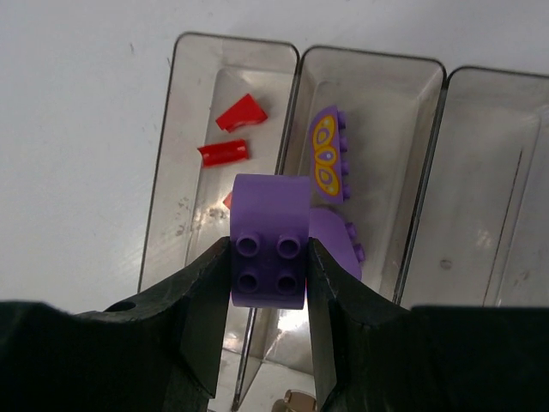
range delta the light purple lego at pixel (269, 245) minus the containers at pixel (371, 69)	-7.8 cm
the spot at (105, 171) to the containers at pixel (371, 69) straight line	22.9 cm
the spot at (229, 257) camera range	13.2 cm
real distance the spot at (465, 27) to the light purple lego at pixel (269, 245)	21.1 cm
